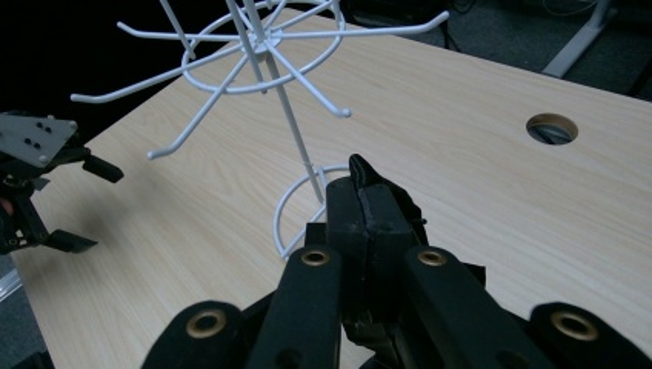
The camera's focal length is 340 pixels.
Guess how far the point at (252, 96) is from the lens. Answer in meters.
roughly 0.512m

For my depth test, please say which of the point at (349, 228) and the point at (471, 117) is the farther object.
the point at (471, 117)

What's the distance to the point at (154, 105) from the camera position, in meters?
roughly 0.557m

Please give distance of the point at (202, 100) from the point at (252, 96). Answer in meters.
roughly 0.089m

